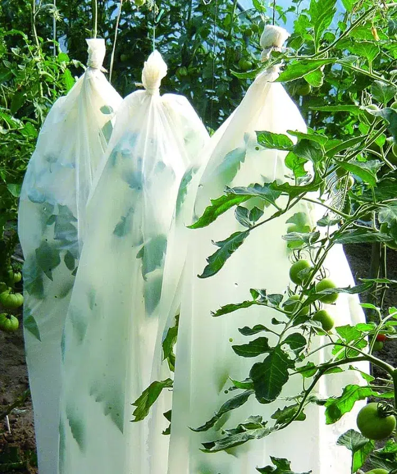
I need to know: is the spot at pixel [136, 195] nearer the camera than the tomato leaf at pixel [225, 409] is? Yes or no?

no

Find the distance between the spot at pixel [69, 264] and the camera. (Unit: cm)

It's about 185.5 cm away.

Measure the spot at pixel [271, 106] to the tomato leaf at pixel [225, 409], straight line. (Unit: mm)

Looks like 502 mm.

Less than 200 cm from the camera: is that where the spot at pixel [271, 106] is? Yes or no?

yes

